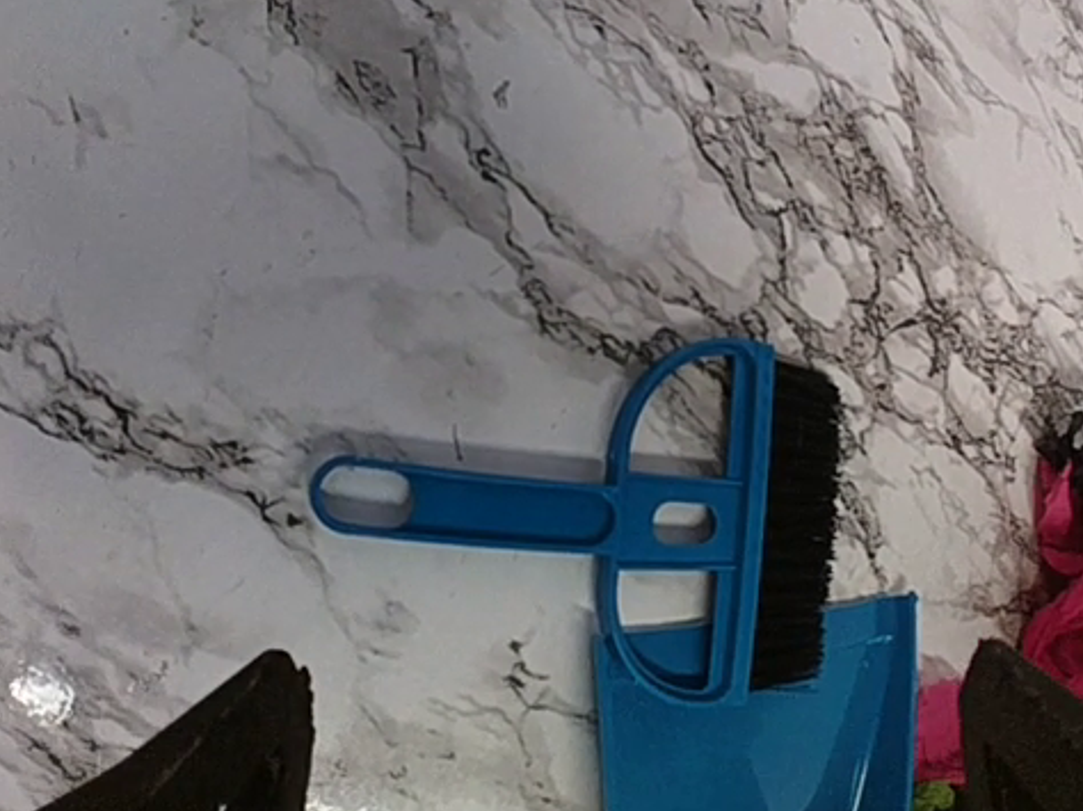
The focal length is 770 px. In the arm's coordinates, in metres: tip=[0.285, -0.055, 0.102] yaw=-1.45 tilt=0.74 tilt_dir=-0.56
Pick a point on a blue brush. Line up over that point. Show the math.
Blue brush: at (739, 512)
Going straight down, the gripper lands at: (434, 560)
Error right in the image ≈ 0.086 m
Error up in the image ≈ 0.006 m
Image right, in the arm's axes = (cos(yaw), sin(yaw)) = (cos(-1.45), sin(-1.45)) = (0.121, -0.993)
Image up, in the arm's axes = (-sin(yaw), cos(yaw)) = (0.993, 0.121)
Move = error right × image right + error up × image up = 0.086 × (0.121, -0.993) + 0.006 × (0.993, 0.121) = (0.016, -0.085) m
Goal = tip + move = (0.285, -0.055) + (0.016, -0.085) = (0.301, -0.140) m
Distance to move = √(0.016² + (-0.085)²) = 0.086 m
Lined up already (within 0.02 m)? 0.086 ≥ 0.02, so no
